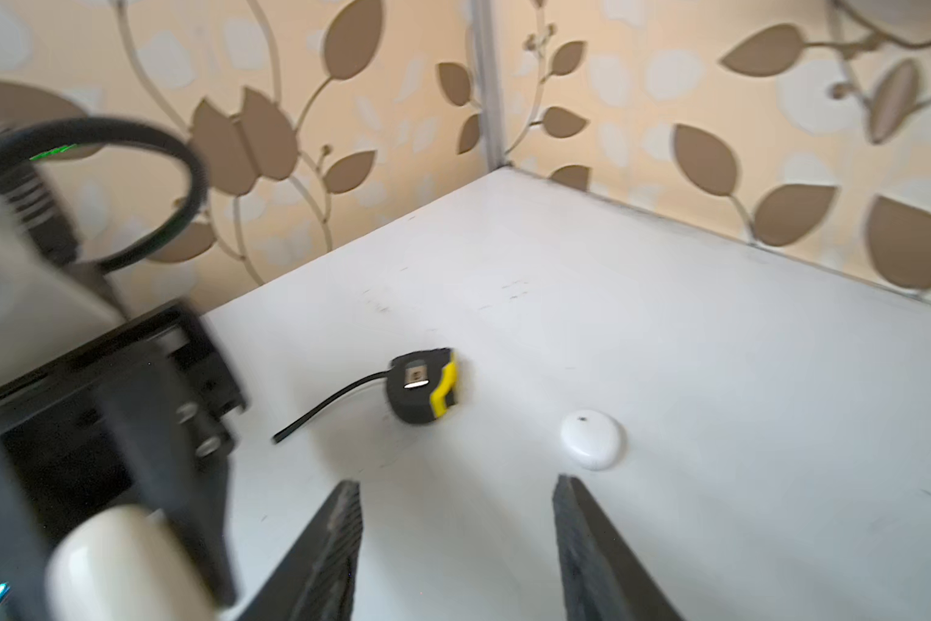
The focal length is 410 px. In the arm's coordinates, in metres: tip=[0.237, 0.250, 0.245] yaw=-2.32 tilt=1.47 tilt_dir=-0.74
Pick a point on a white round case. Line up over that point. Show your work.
White round case: at (591, 438)
Going straight down, the gripper lands: below the picture
Offset right in the picture: about 0.084 m
Offset up in the picture: about 0.162 m
Picture right, in the arm's axes = (cos(yaw), sin(yaw)) = (cos(-2.32), sin(-2.32)) = (-0.681, -0.732)
Picture up, in the arm's axes = (-sin(yaw), cos(yaw)) = (0.732, -0.681)
Move = offset right * picture right + offset up * picture up = 0.084 * (-0.681, -0.732) + 0.162 * (0.732, -0.681) = (0.061, -0.172) m
Goal = tip + move = (0.237, 0.250) + (0.061, -0.172) = (0.298, 0.078) m
Distance to move = sqrt(0.061^2 + (-0.172)^2) = 0.182 m
Lined up to begin with (within 0.02 m)? 0.182 >= 0.02, so no
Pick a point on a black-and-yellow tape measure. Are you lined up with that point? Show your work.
Black-and-yellow tape measure: at (423, 384)
Going straight down, the gripper lands: below the picture
Offset right in the picture: about -0.057 m
Offset up in the picture: about 0.224 m
Picture right, in the arm's axes = (cos(yaw), sin(yaw)) = (cos(-2.32), sin(-2.32)) = (-0.681, -0.732)
Picture up, in the arm's axes = (-sin(yaw), cos(yaw)) = (0.732, -0.681)
Move = offset right * picture right + offset up * picture up = -0.057 * (-0.681, -0.732) + 0.224 * (0.732, -0.681) = (0.203, -0.111) m
Goal = tip + move = (0.237, 0.250) + (0.203, -0.111) = (0.440, 0.139) m
Distance to move = sqrt(0.203^2 + (-0.111)^2) = 0.231 m
Lined up (within 0.02 m)? 0.231 >= 0.02, so no
